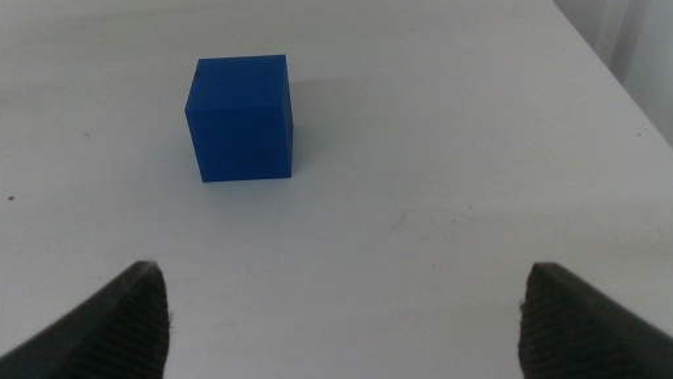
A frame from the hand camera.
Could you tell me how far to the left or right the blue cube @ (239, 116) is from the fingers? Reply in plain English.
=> For the blue cube @ (239, 116): 4.5 cm left.
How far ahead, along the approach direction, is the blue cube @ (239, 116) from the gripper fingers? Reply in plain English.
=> About 19.0 cm.
